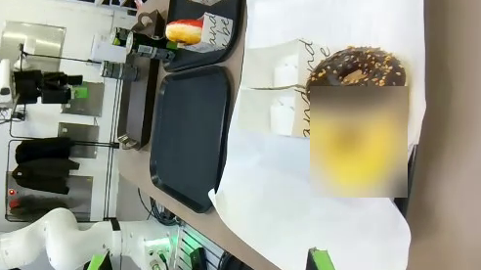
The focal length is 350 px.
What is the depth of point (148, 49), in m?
0.747
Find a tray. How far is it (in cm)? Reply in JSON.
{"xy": [188, 150], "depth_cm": 71.1}
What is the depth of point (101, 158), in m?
3.828
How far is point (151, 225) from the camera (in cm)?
113.5
